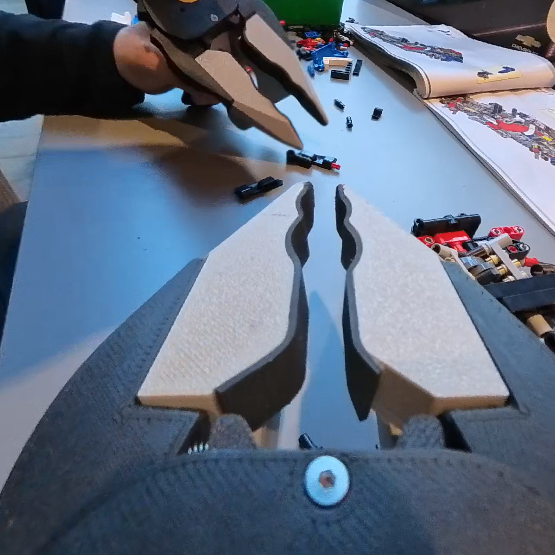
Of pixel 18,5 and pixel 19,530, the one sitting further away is pixel 18,5.
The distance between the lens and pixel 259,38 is 276 millimeters.
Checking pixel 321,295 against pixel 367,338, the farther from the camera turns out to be pixel 321,295.
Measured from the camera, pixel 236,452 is 58 millimeters away.
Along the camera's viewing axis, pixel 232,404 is 69 millimeters out.
